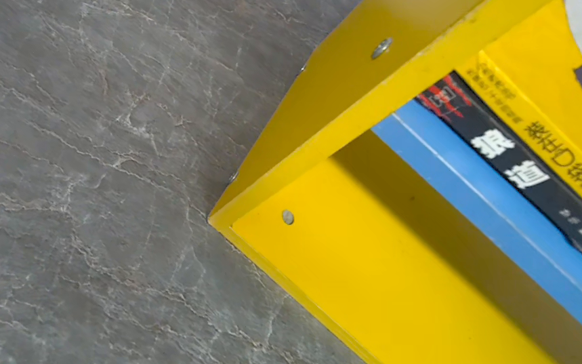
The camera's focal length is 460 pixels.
The actual distance between the spot at pixel column 536, row 352 and the spot at pixel column 64, row 240 is close to 14.4 in.
Between the spot at pixel column 135, row 85 and the spot at pixel column 383, row 110, the distance is 7.1 in.
For the spot at pixel column 135, row 85 versus the spot at pixel column 564, row 83, closer to the camera is the spot at pixel column 564, row 83.
The depth of the spot at pixel column 145, row 232 is 10.5 in.
The distance from the camera to the spot at pixel column 64, row 240 exceeds that to the spot at pixel column 383, row 110 by 1.5 in.
